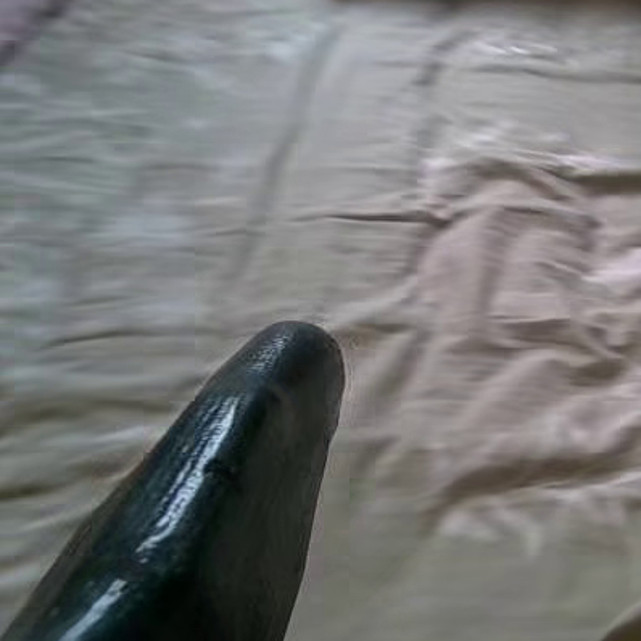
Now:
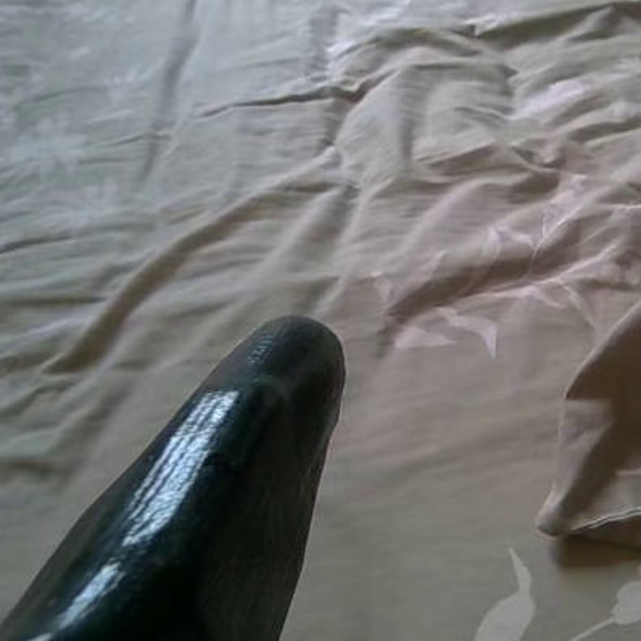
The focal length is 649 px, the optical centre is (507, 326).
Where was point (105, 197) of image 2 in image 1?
[196, 294]
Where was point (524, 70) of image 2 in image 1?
[609, 225]
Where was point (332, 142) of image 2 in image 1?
[414, 270]
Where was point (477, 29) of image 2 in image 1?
[571, 171]
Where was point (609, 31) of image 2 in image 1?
out of view
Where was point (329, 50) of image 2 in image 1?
[426, 163]
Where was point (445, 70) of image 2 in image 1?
[533, 215]
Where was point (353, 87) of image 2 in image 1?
[443, 214]
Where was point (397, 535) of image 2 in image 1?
out of view
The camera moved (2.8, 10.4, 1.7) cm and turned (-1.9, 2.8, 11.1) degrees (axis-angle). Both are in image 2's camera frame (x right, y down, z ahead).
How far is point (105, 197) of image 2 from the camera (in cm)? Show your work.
Same point in image 1: (196, 294)
Lens distortion: small
With the camera's turn undone = (196, 294) rotated by (1.9, -2.8, -11.1) degrees = (154, 337)
Disparity in y = 337 - 197 = 140 px
Pixels from centre = 337 - 326 = 11 px
Depth = (focal length · move down - pixels from centre · move ahead) / disparity = (649 · 10.4 - 11 · 1.7) / 140 = (6749.6 - 18.7) / 140 = 6730.9 / 140 = 48.1 cm
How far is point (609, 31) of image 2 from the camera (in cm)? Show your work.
Same point in image 1: out of view, so can't triangulate
Estimated depth ≈ 59.4 cm
